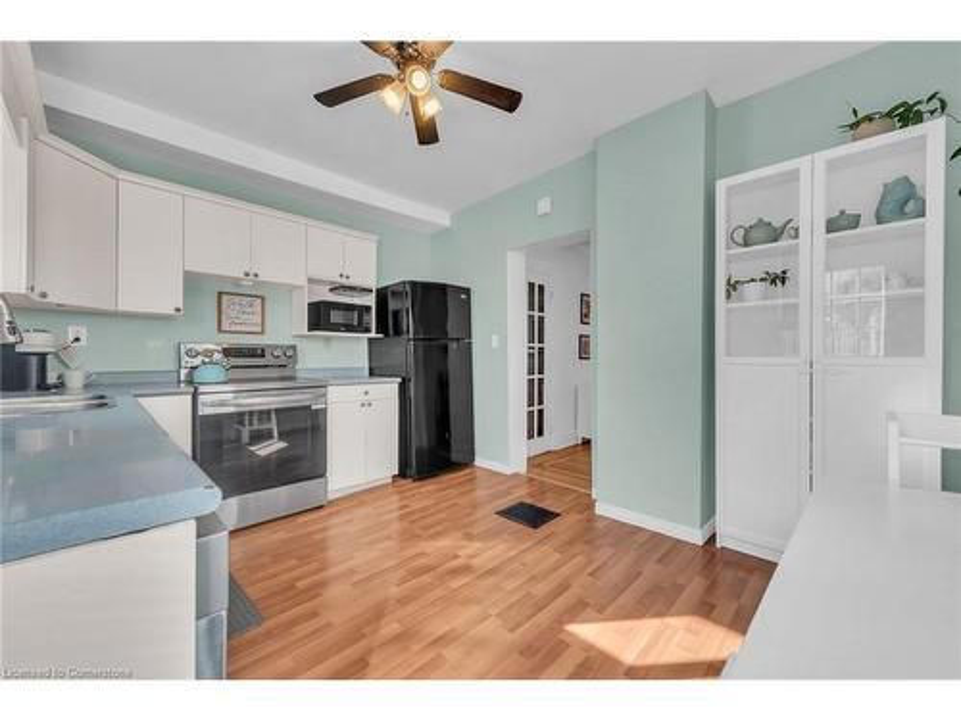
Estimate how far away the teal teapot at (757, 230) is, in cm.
213.3
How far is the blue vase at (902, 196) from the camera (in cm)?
178.4
